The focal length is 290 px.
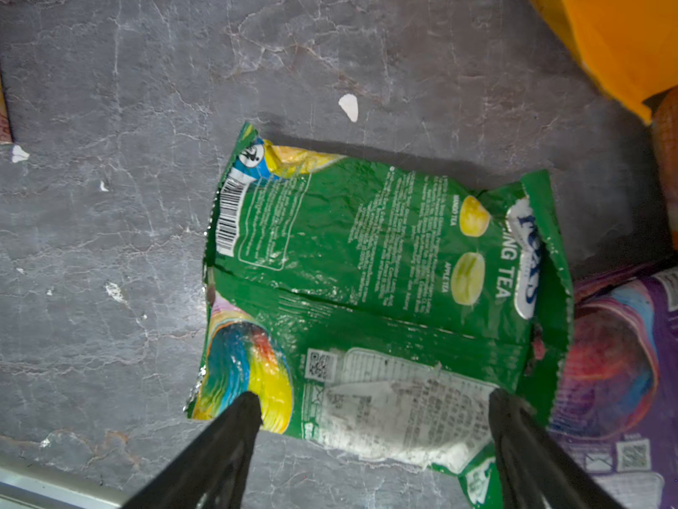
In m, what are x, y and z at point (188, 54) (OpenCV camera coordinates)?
(-0.073, -0.092, 0.148)

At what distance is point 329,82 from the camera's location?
13.6 centimetres

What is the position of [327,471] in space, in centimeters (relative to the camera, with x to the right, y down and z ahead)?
(-0.5, 11.3, 16.6)

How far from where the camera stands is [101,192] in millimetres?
167

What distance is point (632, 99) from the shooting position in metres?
0.073

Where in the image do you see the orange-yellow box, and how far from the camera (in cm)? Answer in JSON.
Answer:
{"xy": [658, 35], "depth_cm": 6.7}

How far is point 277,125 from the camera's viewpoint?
0.472 feet

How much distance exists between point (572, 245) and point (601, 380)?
57mm

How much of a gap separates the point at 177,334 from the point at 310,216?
0.372 ft

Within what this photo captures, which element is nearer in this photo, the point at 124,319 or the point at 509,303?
the point at 509,303

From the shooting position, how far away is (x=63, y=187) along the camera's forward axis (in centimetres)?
17.1

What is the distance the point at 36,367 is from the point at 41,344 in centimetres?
1.4

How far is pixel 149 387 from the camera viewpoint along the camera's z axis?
17.8cm

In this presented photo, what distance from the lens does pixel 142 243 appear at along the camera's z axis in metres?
0.166

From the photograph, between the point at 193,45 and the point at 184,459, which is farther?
the point at 193,45

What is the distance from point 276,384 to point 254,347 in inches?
0.56

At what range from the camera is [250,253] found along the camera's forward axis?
10.9 centimetres

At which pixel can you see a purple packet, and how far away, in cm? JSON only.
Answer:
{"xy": [636, 352], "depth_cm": 9.5}
